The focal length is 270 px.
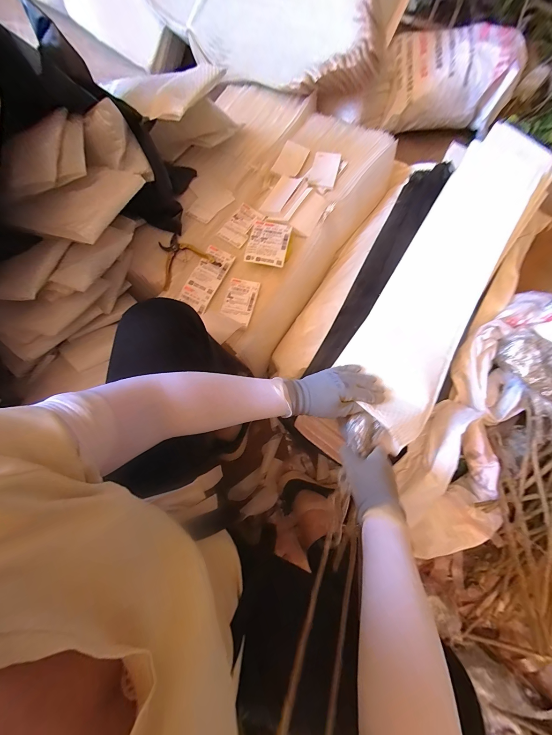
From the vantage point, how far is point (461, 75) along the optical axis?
88.1 centimetres

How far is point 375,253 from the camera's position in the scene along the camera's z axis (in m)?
0.69

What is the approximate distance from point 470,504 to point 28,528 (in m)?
0.73

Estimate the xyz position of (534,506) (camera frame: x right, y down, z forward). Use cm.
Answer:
(53.9, 29.0, 55.9)

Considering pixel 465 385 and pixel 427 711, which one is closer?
pixel 427 711

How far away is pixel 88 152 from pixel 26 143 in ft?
0.37

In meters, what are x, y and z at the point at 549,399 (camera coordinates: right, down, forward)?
(0.601, 0.071, 0.590)

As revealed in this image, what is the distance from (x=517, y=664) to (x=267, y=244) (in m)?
1.14

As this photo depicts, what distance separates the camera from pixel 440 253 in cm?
60.8

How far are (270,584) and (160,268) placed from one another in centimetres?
74.4

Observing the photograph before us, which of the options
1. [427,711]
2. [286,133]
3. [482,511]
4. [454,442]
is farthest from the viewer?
[286,133]

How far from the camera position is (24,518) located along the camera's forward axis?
0.16 m

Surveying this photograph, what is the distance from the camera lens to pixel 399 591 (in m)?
0.28

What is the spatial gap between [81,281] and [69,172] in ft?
0.62

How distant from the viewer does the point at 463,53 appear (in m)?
0.86

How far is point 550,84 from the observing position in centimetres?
108.4

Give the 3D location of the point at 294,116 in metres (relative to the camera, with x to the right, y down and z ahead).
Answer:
(0.056, -0.783, 0.838)

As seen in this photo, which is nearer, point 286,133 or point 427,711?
point 427,711

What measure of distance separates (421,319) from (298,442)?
1.428 feet

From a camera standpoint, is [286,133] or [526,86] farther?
[526,86]

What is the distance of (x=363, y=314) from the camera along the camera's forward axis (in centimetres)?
58.4

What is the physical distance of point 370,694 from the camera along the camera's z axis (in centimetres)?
23.9

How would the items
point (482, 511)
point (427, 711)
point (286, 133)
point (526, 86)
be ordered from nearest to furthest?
point (427, 711) < point (482, 511) < point (286, 133) < point (526, 86)
